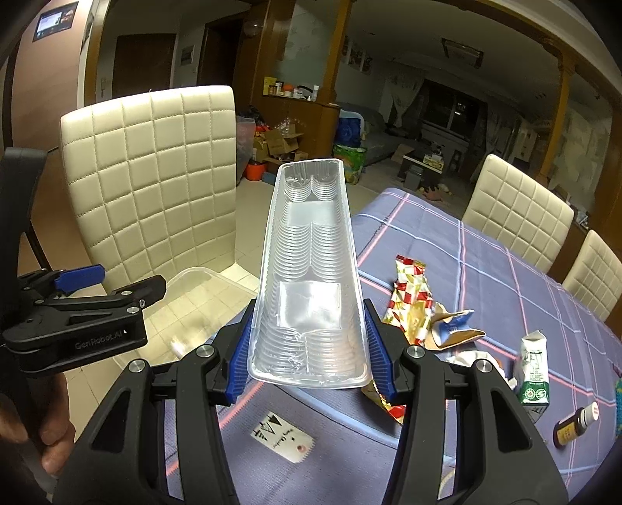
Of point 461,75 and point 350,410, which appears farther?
point 461,75

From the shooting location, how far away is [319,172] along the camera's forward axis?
20.7 cm

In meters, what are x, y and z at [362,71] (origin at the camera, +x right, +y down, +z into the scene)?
(1.005, -3.403, 3.584)

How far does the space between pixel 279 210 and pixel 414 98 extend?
617.0cm

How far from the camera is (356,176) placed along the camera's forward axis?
269.3cm

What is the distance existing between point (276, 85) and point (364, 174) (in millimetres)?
1659

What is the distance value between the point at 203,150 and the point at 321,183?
378 millimetres

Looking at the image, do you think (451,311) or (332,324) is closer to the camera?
(332,324)

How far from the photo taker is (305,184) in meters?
0.20

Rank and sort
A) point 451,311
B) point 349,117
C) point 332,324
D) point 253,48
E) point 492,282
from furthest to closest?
1. point 349,117
2. point 253,48
3. point 492,282
4. point 451,311
5. point 332,324

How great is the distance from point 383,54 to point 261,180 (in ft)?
14.64

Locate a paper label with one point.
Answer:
(283, 434)

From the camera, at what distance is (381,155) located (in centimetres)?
371.7

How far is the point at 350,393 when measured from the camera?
0.18 meters

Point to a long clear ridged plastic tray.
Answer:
(311, 272)

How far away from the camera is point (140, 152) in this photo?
0.34 m

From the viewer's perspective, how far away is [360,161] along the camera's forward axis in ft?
8.51

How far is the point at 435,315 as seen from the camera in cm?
22.6

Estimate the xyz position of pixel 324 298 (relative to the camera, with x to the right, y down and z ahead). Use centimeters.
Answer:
(0.7, 2.7, 13.0)

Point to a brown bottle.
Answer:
[575,425]

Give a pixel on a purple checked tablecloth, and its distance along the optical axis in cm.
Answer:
[446, 248], 39.9 cm

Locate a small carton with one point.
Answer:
(535, 373)

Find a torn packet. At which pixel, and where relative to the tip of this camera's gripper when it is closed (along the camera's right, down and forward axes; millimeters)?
[455, 330], offset (158, 54, 89)
